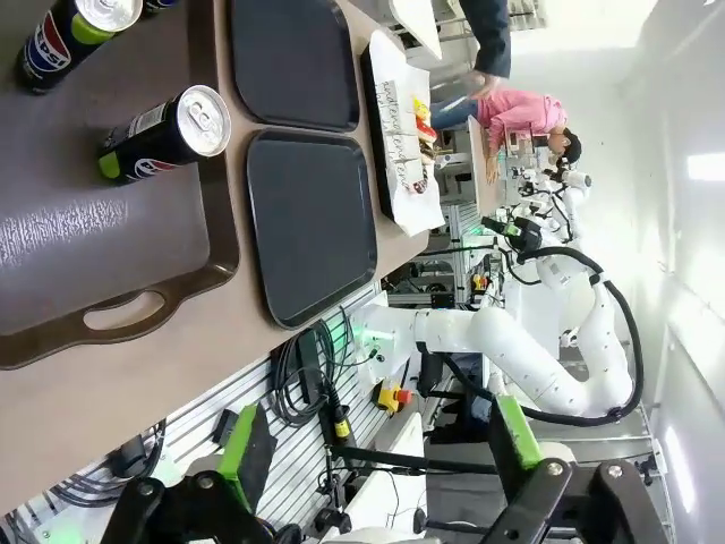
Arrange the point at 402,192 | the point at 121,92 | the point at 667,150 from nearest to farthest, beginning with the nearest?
the point at 121,92, the point at 402,192, the point at 667,150

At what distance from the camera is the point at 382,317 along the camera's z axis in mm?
1144

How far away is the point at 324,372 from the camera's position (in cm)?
91.2

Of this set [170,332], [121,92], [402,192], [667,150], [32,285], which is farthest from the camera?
[667,150]

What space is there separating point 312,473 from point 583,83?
378.1 cm

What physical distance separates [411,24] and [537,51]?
8.697ft

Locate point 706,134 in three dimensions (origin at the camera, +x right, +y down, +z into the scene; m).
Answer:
(2.410, -1.140, 2.061)

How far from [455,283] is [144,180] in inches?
110.85

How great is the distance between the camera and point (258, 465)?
0.111 m

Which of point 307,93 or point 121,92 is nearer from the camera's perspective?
point 121,92

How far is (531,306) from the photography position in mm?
2820

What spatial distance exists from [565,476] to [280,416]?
0.738m

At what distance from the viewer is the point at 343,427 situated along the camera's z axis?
0.956 metres

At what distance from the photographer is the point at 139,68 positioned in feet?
0.982

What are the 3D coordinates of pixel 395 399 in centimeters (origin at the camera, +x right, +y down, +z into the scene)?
(8.0, 33.7, 126.2)

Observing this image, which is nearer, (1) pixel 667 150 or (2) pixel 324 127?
(2) pixel 324 127

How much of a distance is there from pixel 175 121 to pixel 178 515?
0.231 m

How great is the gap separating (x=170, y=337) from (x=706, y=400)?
3.542 m

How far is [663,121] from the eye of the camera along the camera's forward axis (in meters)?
2.652

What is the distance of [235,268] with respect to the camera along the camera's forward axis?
1.340ft

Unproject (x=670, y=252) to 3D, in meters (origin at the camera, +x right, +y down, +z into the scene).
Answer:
(2.663, -0.364, 2.950)

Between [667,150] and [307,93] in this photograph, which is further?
[667,150]

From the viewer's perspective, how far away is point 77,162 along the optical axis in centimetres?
25.8
